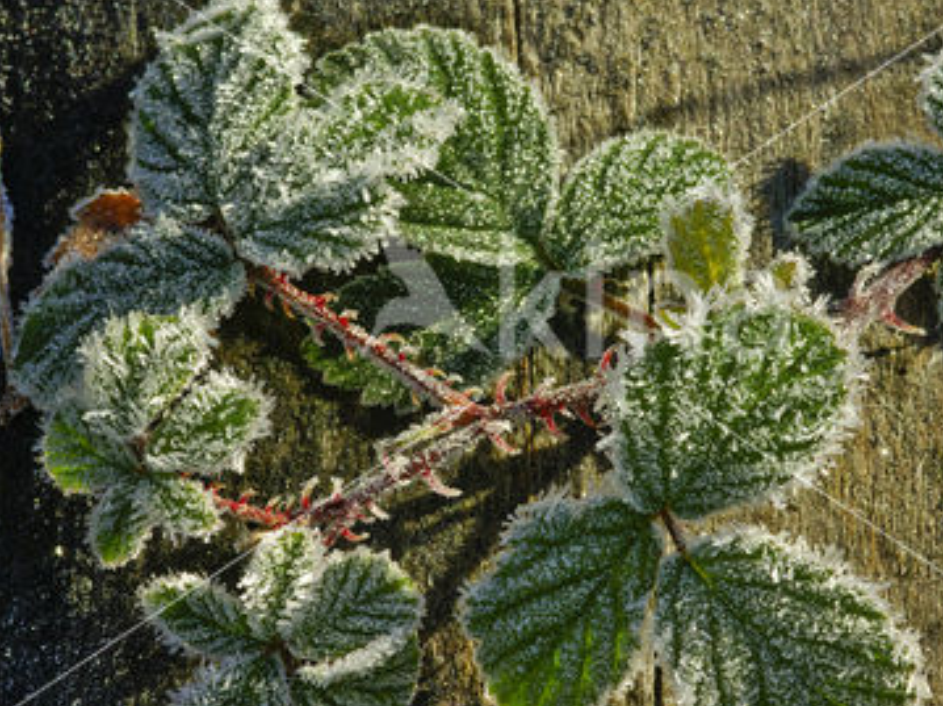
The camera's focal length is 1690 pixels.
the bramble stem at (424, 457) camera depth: 27.9 cm
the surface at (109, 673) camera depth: 28.0 cm
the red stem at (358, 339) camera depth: 28.8 cm
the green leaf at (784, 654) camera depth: 26.9 cm
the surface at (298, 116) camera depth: 28.9 cm
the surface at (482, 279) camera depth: 29.3 cm
